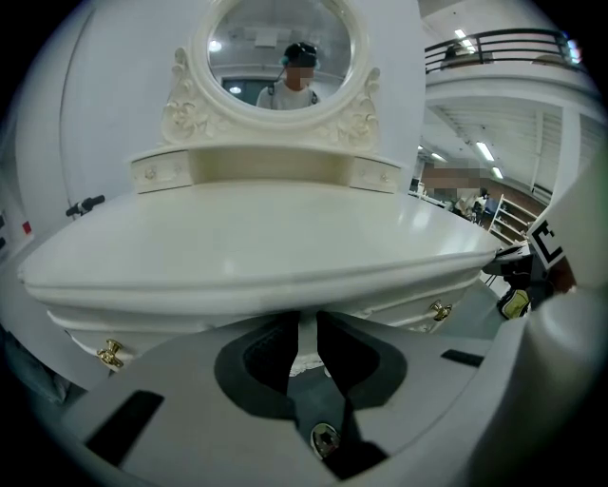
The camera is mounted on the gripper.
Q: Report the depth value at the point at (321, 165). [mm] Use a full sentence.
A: The distance between the lens and the point at (321, 165) is 375 mm.
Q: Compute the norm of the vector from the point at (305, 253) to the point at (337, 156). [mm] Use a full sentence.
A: The estimated distance from the point at (337, 156) to the point at (305, 253) is 365 mm.
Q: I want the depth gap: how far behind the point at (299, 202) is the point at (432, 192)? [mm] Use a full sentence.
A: Depth-wise, the point at (432, 192) exceeds the point at (299, 202) by 3859 mm.
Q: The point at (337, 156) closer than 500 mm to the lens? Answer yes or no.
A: yes
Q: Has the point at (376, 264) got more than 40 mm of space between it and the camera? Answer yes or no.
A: yes
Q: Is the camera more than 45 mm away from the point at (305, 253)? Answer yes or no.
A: yes
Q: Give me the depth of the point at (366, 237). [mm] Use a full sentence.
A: From the lens, the point at (366, 237) is about 111 mm away.
